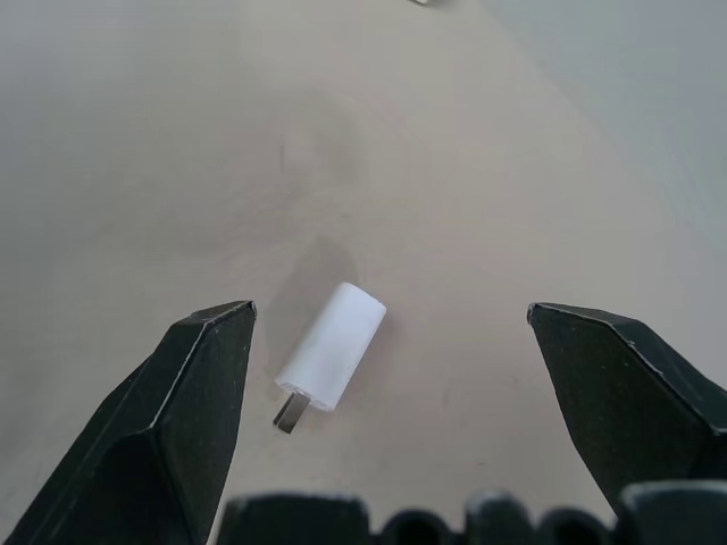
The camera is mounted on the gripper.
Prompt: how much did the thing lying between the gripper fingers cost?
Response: i can't tell its price from a photo.

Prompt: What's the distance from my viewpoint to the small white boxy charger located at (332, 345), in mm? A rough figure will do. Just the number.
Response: 168

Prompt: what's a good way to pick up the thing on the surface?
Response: grip it gently by the sides of its body

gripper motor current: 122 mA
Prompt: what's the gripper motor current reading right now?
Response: the gripper motor current is 122 mA.

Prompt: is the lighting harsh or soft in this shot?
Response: fairly soft, with faint shadows

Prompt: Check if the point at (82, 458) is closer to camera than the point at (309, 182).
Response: Yes.

